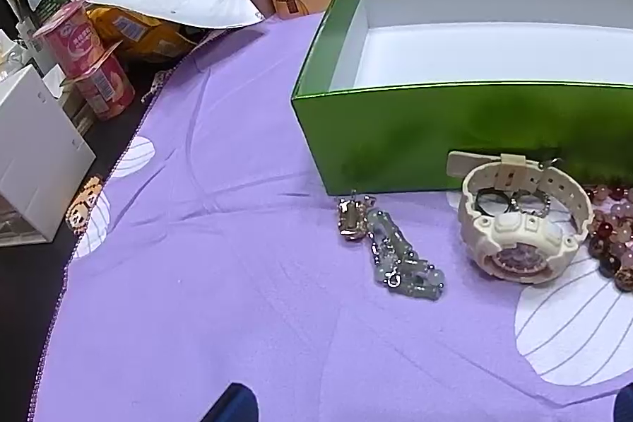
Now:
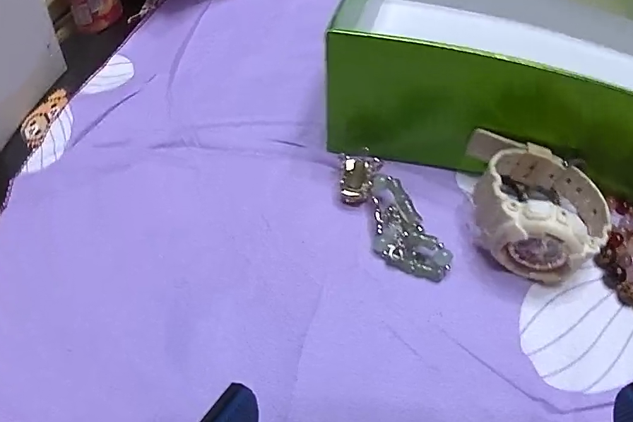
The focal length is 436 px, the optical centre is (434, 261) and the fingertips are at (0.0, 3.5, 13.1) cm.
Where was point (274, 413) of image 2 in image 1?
out of view
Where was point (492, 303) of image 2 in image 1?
[487, 312]
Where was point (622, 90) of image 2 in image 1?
[590, 85]
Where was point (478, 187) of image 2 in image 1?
[460, 206]
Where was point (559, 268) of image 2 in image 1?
[544, 270]
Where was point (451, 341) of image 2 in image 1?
[451, 353]
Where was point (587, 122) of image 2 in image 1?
[566, 119]
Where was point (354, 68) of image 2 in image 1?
[330, 124]
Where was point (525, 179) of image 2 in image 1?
[509, 186]
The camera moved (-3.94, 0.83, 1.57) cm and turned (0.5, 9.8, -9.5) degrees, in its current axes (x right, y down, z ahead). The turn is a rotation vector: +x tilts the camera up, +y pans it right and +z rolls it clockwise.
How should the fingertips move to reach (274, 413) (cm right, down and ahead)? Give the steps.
Same point in image 1: out of view, so can't triangulate
Estimated depth: about 14.9 cm
Right of the camera: about -6.0 cm
Down from the camera: about 5.7 cm
Offset = (right, down, depth) - fingertips = (-6.0, 5.7, 14.9) - (0.0, 3.5, 13.1) = (-6.0, 2.2, 1.8) cm
Is that point where the fingertips would close? no
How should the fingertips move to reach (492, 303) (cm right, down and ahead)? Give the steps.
Same point in image 1: (487, 312)
Lens distortion: small
With the camera's turn undone = (487, 312) rotated by (-0.5, -9.8, 9.5) degrees = (403, 317)
Parallax in x = 403 - 492 = -89 px
Pixels from centre = 403 - 434 = -31 px
Depth = (focal length * move right - pixels from centre * move ahead) / parallax = (436 * (-3.94) - (-31) * 1.57) / (-89) = (-1717.84 - (-48.67)) / (-89) = -1669.17 / (-89) = 18.8 cm
Right of the camera = (x - centre x) * depth / focal length = (492 - 434) * 18.8 / 436 = 2.5 cm
Down from the camera = (y - centre y) * depth / focal length = (303 - 261) * 18.8 / 436 = 1.8 cm
Offset = (right, down, depth) - fingertips = (2.5, 1.8, 18.8) - (0.0, 3.5, 13.1) = (2.5, -1.7, 5.7) cm
Is that point where the fingertips would close? no
